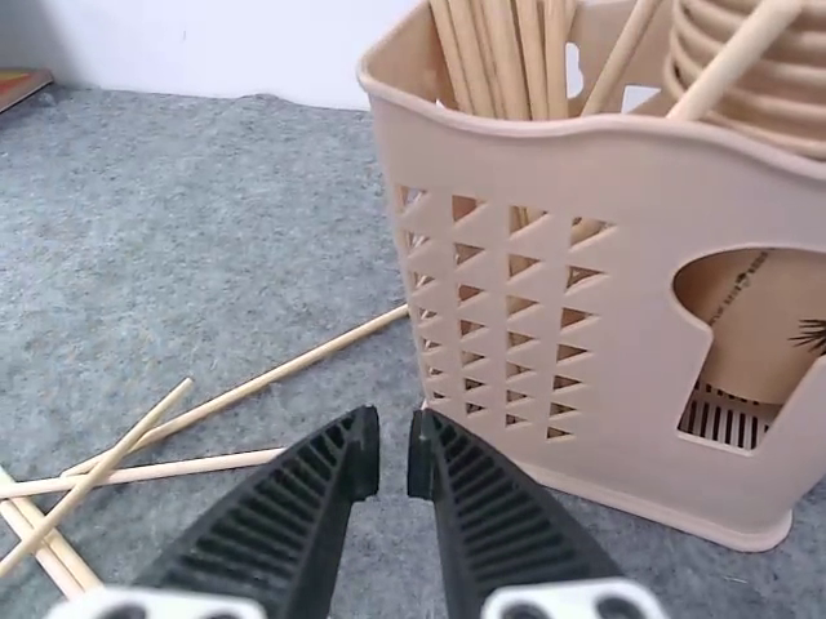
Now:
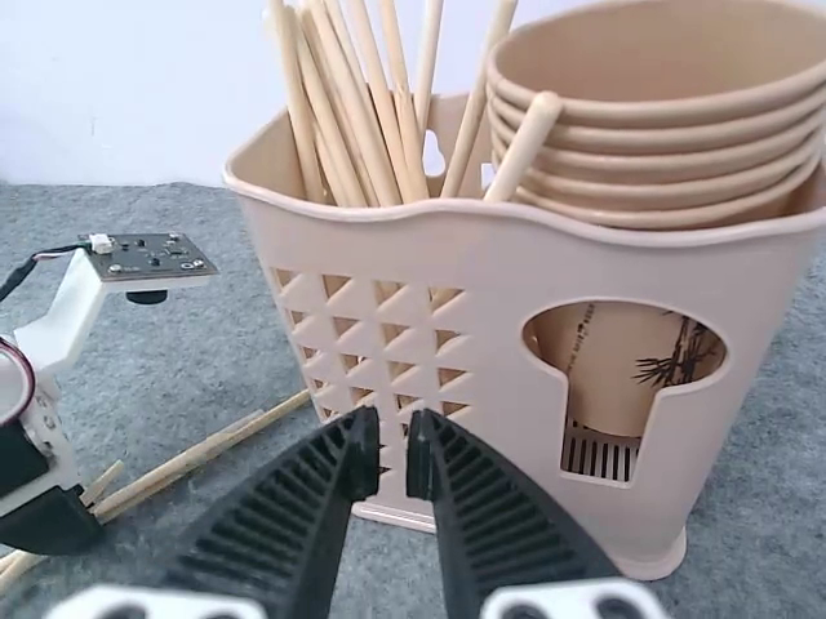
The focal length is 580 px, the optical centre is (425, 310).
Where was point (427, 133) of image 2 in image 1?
[568, 46]
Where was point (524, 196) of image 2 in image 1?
[713, 118]
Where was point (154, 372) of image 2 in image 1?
[239, 287]
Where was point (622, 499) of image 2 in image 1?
[739, 467]
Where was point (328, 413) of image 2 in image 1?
[426, 343]
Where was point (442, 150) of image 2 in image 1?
[583, 67]
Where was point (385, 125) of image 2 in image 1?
[527, 33]
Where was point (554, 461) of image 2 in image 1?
[672, 420]
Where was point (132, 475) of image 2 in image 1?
[218, 386]
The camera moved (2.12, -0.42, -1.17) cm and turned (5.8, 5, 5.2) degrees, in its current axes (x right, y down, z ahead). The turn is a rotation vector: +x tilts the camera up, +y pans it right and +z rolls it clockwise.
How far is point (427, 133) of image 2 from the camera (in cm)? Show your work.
Match in image 1: (568, 46)
Lens distortion: small
With the camera's turn undone = (568, 46) rotated by (-5.8, -5, -5.2) degrees = (490, 109)
Parallax in x = 490 - 427 = 63 px
Pixels from centre = 490 - 425 = 65 px
Depth = (focal length * move right - pixels from centre * move ahead) / parallax = (580 * 2.12 - 65 * (-1.17)) / 63 = (1229.6 - (-76.05)) / 63 = 1305.65 / 63 = 20.7 cm
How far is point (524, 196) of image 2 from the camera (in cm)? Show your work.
Match in image 1: (713, 118)
Lens distortion: small
With the camera's turn undone = (713, 118) rotated by (-5.8, -5, -5.2) degrees = (631, 166)
Parallax in x = 631 - 524 = 107 px
Pixels from centre = 631 - 425 = 206 px
Depth = (focal length * move right - pixels from centre * move ahead) / parallax = (580 * 2.12 - 206 * (-1.17)) / 107 = (1229.6 - (-241.02)) / 107 = 1470.62 / 107 = 13.7 cm
